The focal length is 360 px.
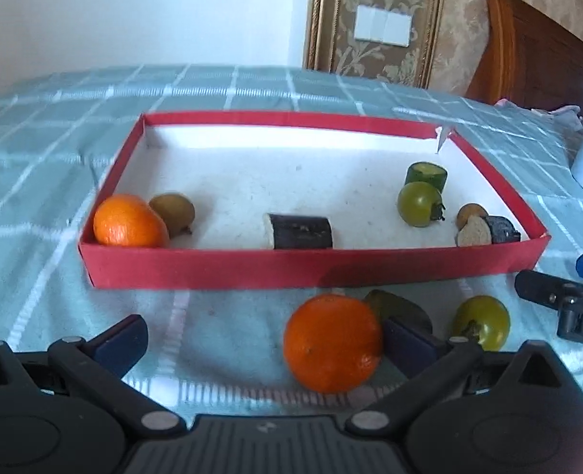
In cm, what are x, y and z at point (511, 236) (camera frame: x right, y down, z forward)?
(15.2, 0.1, 21.3)

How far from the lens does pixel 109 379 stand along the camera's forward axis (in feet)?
0.235

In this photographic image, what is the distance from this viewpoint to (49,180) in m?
0.255

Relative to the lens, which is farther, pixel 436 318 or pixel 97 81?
pixel 97 81

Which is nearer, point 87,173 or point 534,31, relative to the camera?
point 87,173

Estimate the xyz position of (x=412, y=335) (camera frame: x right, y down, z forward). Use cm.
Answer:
(4.2, 3.4, 11.6)

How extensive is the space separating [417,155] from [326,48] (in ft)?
1.839

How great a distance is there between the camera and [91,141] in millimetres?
315

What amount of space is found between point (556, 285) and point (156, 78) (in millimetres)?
571

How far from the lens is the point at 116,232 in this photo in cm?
16.4

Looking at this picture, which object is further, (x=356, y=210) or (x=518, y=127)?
(x=518, y=127)

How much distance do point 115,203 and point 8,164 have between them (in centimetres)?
22.0

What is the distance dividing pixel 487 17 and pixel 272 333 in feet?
4.171

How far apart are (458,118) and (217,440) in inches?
22.91

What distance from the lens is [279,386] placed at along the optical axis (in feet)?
0.498

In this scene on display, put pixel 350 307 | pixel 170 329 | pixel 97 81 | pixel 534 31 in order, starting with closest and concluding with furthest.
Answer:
1. pixel 350 307
2. pixel 170 329
3. pixel 97 81
4. pixel 534 31

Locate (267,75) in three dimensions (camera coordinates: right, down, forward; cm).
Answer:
(-3.7, -26.7, 54.9)

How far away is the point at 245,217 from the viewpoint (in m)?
0.242

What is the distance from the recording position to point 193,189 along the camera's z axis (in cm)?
26.1

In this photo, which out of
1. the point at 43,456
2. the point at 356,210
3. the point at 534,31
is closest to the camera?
the point at 43,456

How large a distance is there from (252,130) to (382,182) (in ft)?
0.419

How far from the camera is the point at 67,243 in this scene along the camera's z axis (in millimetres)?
202

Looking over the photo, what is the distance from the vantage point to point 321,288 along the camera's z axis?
0.656 ft
